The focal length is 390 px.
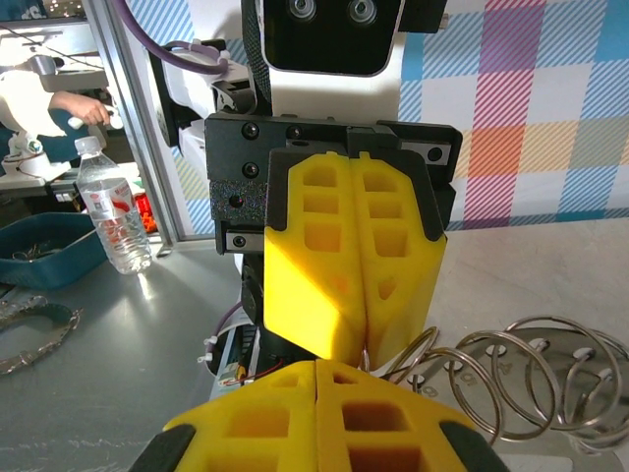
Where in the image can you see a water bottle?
(111, 210)

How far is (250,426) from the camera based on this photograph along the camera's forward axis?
0.073 meters

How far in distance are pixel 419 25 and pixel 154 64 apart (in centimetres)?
38.4

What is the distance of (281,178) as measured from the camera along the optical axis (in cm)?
11.6

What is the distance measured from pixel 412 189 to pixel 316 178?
3.0 centimetres

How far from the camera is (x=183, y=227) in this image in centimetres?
74.9

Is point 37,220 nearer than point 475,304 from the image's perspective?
No

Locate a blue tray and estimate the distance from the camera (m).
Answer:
(60, 270), 0.620 m

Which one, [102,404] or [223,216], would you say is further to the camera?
[102,404]

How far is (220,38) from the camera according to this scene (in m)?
0.578

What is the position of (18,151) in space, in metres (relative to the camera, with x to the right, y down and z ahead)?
(-0.805, -0.236, 1.056)

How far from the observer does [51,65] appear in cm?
77.7

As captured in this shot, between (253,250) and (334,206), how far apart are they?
70 mm

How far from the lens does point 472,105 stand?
628 millimetres

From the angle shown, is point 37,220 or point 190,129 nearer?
point 190,129

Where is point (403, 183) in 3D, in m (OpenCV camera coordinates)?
(0.029, -0.017, 0.121)

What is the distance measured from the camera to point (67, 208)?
1.108 m

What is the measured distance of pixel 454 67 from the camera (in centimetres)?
60.0

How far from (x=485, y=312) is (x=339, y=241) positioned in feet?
1.503
